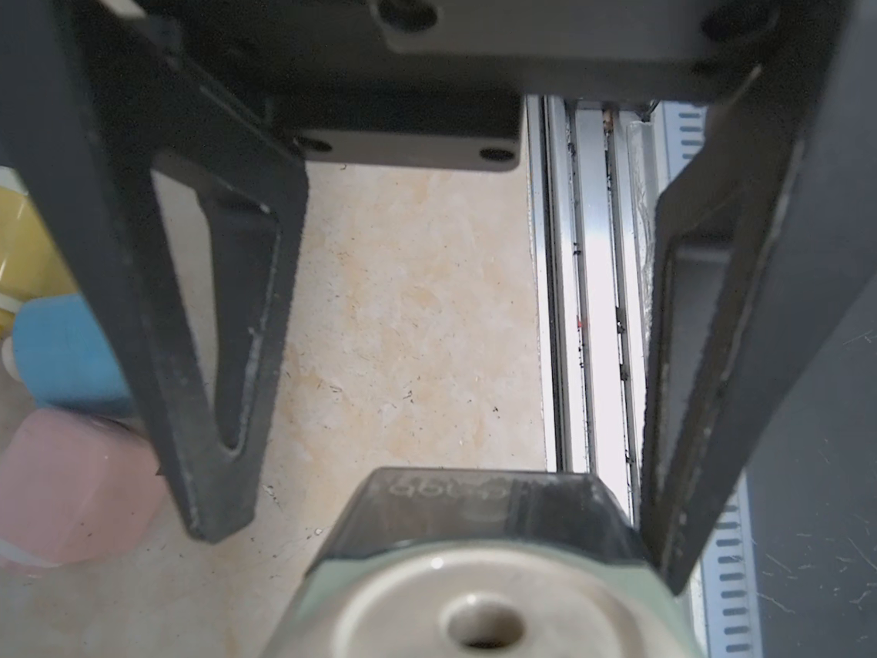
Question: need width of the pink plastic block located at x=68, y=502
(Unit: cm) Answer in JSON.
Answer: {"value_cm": 8.4}

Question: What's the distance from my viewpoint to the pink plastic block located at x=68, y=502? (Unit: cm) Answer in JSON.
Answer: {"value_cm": 26.0}

